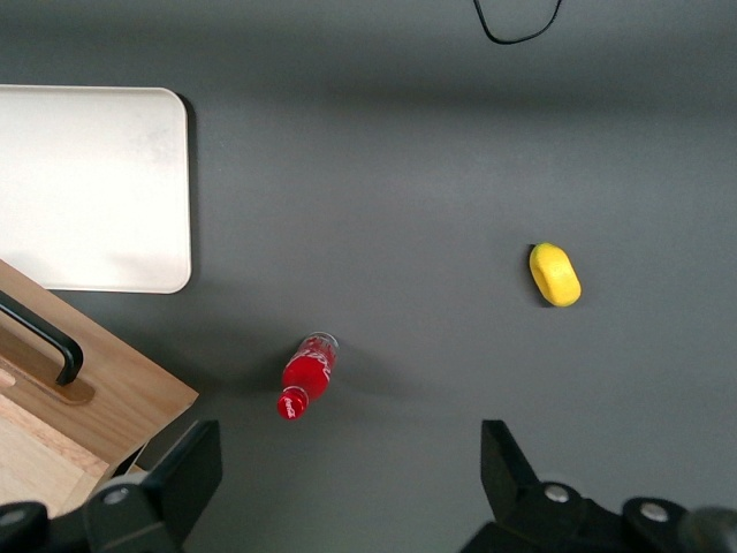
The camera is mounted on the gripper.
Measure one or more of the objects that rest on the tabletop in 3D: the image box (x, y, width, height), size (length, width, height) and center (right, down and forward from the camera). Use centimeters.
- red soda bottle: [278, 332, 61, 89]; [4.9, 4.2, 18.8]; [-6.5, 10.4, 52.4] cm
- yellow lemon: [530, 243, 52, 63]; [8.1, 4.3, 5.3]; [23.3, -0.3, 56.6] cm

